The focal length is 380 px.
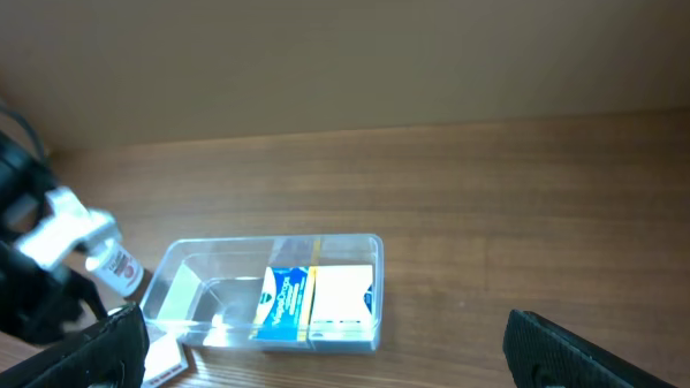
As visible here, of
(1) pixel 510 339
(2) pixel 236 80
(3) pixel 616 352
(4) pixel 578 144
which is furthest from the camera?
(2) pixel 236 80

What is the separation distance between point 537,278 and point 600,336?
0.10 m

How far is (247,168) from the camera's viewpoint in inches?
31.41

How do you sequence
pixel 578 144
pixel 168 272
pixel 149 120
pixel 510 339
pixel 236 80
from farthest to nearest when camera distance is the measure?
pixel 149 120, pixel 236 80, pixel 578 144, pixel 168 272, pixel 510 339

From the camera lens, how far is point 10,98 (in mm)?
889

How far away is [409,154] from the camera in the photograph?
2.418ft

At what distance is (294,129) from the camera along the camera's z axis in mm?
845

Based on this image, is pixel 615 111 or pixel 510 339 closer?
pixel 510 339

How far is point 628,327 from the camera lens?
1.492 feet

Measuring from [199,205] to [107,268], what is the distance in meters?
0.21

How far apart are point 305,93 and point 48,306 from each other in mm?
575

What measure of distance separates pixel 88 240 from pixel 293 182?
0.41 metres

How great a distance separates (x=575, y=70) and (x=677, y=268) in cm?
35.6

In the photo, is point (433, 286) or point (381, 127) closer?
point (433, 286)

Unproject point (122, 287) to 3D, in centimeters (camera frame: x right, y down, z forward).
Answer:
(-36.3, 15.2, 59.9)

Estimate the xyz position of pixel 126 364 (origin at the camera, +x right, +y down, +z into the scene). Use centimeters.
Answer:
(-5.0, 3.9, 8.4)

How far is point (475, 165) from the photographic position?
68.5 centimetres

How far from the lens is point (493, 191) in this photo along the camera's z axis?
0.64 meters

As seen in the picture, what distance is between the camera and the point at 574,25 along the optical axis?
60.3cm

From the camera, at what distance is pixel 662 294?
1.559 ft

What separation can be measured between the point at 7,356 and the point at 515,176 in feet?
2.89

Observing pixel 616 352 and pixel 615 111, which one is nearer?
pixel 616 352

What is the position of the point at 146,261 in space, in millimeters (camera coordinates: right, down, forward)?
(-358, 123, 665)
